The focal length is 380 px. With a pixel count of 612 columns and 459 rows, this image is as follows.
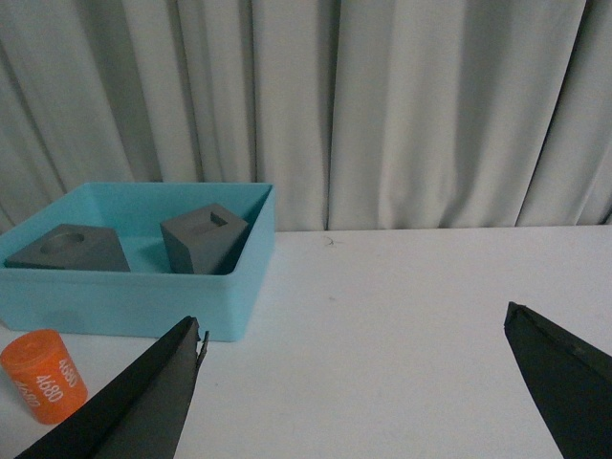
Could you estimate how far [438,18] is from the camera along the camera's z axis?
1.579ft

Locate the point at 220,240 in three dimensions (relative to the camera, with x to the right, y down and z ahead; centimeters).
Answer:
(-11.0, 0.8, 48.9)

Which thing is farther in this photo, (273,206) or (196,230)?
(273,206)

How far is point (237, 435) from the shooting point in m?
0.350

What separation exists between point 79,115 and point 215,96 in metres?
0.210

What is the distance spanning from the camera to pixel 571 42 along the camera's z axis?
480 mm

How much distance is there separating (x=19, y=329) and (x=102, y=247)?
14.1 centimetres

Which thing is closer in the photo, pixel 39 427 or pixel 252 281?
pixel 39 427

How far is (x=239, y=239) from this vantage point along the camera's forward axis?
1.674ft

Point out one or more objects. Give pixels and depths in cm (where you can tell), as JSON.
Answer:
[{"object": "box", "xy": [124, 301]}, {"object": "cylinder", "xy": [42, 376], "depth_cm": 33.3}]

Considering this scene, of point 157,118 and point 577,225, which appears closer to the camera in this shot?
point 157,118

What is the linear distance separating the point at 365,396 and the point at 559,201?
0.485 meters

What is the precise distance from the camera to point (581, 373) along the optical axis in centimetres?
7.5

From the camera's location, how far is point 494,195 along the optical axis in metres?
0.626

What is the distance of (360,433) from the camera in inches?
13.72

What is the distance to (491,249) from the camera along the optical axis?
606mm

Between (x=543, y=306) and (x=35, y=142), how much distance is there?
2.522 ft

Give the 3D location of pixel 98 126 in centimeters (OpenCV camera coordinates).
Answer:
(-30.9, -16.0, 56.4)
